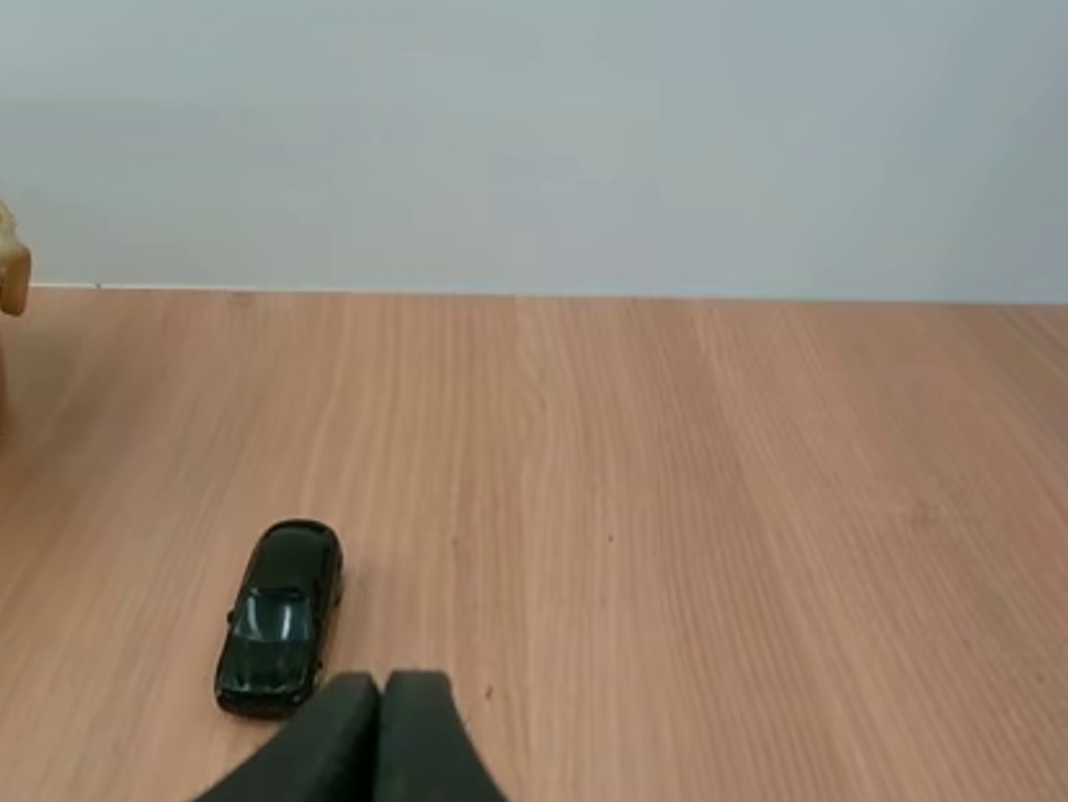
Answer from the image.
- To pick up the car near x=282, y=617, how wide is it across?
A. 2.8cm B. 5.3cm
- A
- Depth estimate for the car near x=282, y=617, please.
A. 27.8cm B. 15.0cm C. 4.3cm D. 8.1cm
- A
